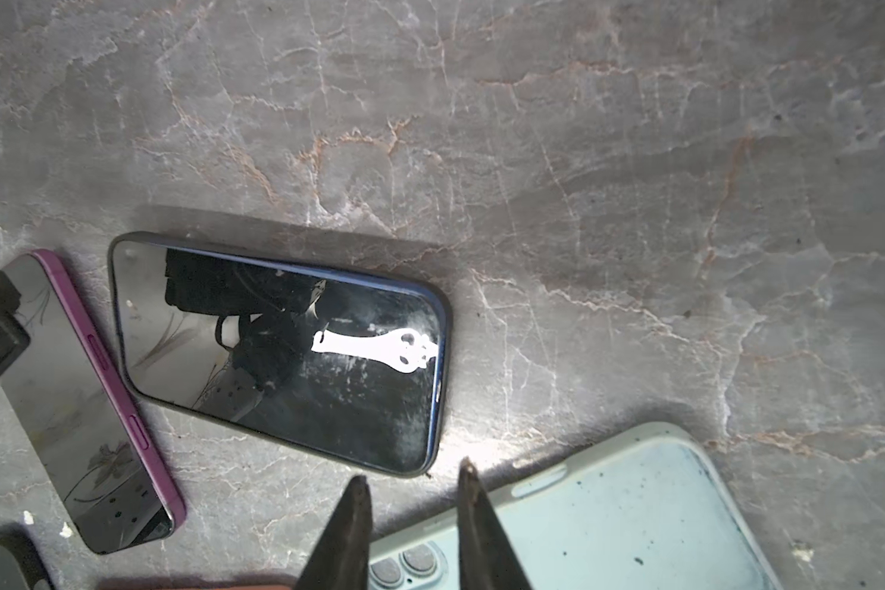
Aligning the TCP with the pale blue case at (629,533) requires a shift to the right.
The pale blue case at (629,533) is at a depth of 15 cm.
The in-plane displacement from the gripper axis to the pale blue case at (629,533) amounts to 8 cm right and 6 cm down.
